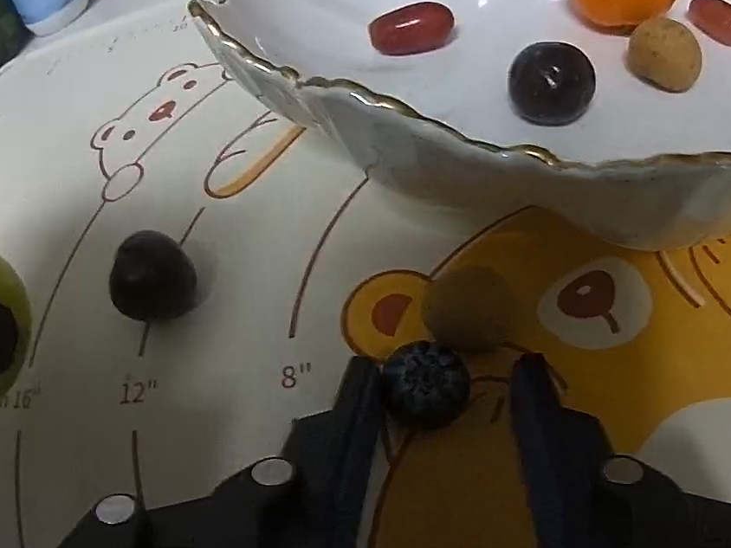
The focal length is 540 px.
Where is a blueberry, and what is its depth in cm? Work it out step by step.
Pixel: (427, 381)
Endpoints: (421, 340), (431, 430)
Size in the image = sqrt((431 - 421)**2 + (430 - 340)**2) = 91 px
Physical size ~ 2.1 cm
Depth = focal length * physical size / size in the image = 540 * 2.1 / 91 = 12.5 cm
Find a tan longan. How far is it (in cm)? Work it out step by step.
Pixel: (469, 308)
Endpoints: (421, 308), (516, 308)
Size in the image = 516 - 421 = 95 px
Physical size ~ 2.3 cm
Depth = focal length * physical size / size in the image = 540 * 2.3 / 95 = 13.1 cm
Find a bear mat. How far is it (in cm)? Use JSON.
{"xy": [696, 414], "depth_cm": 12.0}
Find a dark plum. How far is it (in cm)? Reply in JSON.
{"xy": [152, 275], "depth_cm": 13.3}
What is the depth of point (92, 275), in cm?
15.9
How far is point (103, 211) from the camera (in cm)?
17.8
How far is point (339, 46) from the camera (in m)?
0.200
